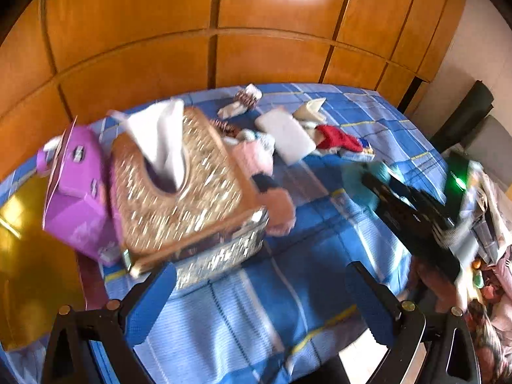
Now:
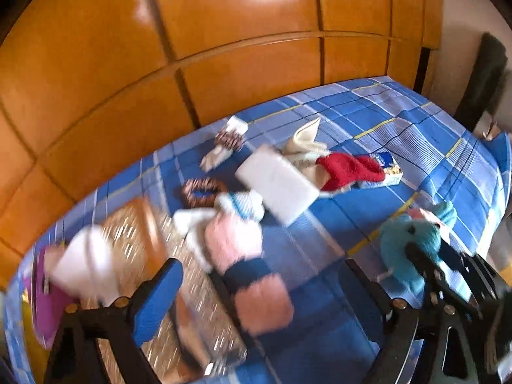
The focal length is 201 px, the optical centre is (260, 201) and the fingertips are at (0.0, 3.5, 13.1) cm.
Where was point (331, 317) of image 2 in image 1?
[321, 232]
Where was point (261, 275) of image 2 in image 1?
[275, 186]
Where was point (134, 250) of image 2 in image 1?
[198, 132]
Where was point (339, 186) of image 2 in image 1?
[330, 146]
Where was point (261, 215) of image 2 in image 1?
[272, 151]
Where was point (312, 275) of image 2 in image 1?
[305, 202]
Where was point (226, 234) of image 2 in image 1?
[252, 152]
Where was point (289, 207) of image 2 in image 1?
[293, 151]
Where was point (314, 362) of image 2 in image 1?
[310, 263]
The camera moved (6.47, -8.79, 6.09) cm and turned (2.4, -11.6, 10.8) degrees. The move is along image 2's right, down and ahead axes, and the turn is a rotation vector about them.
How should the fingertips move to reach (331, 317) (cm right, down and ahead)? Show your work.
In image 1: (321, 232)
Lens distortion: too large to triangulate
Estimated depth ≈ 17.3 cm
Right of the camera ≈ 7.4 cm
Down from the camera ≈ 12.0 cm
Offset = (right, down, depth) - fingertips = (7.4, 12.0, 17.3) - (0.0, 3.5, 13.1) = (7.4, 8.5, 4.2) cm
Between the fingers? no
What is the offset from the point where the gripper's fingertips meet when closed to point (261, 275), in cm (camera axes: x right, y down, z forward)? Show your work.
In image 1: (275, 186)
Lens distortion: small
With the camera's turn undone = (275, 186) rotated by (-2.4, 11.6, -10.8) degrees = (314, 188)
Shift in y = 188 - 275 = -87 px
Pixels from centre = 188 - 201 = -13 px
Depth = (focal length × move down - pixels from centre × move ahead) / shift = (201 × (-8.79) - (-13) × 6.09) / (-87) = (-1766.79 - (-79.17)) / (-87) = -1687.62 / (-87) = 19.4 cm
Right of the camera ≈ 0.2 cm
Down from the camera ≈ 7.5 cm
Offset = (right, down, depth) - fingertips = (0.2, 7.5, 19.4) - (0.0, 3.5, 13.1) = (0.2, 4.0, 6.3) cm
Between the fingers? no
